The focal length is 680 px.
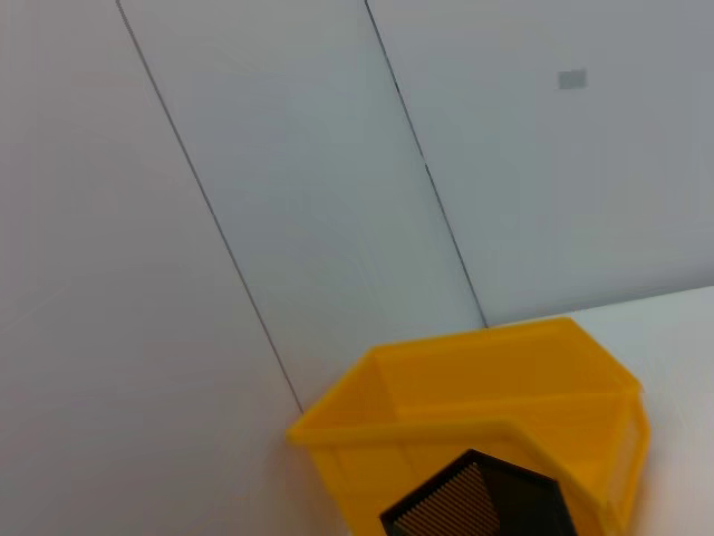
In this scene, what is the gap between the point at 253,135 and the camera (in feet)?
1.933

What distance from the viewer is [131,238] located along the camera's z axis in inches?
17.79

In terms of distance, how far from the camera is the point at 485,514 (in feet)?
1.326

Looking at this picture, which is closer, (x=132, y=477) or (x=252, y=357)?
(x=132, y=477)

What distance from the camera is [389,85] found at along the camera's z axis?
0.837m

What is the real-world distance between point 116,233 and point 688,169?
61.2cm

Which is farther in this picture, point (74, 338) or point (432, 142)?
point (432, 142)

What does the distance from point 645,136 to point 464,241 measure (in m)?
0.243

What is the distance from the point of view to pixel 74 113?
0.435 metres

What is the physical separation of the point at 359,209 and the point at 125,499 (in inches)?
15.45

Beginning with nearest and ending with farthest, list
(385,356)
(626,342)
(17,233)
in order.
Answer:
(17,233)
(385,356)
(626,342)

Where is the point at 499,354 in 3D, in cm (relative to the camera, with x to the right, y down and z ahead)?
(11.8, 6.6, 53.9)

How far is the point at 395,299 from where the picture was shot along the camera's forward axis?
0.727 metres

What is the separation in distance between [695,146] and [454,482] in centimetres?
52.9

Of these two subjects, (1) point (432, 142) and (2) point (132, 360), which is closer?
(2) point (132, 360)

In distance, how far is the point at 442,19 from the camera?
796 mm

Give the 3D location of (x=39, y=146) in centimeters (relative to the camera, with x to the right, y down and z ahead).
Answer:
(-18.5, -7.4, 40.9)

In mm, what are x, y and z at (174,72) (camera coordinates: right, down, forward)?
(-133, -152, 522)

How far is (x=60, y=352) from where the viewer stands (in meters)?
0.392

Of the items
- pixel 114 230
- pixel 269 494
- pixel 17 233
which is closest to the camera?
pixel 17 233

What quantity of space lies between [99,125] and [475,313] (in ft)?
1.890

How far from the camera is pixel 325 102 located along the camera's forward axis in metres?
0.703

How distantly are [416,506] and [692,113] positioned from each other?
56.2cm
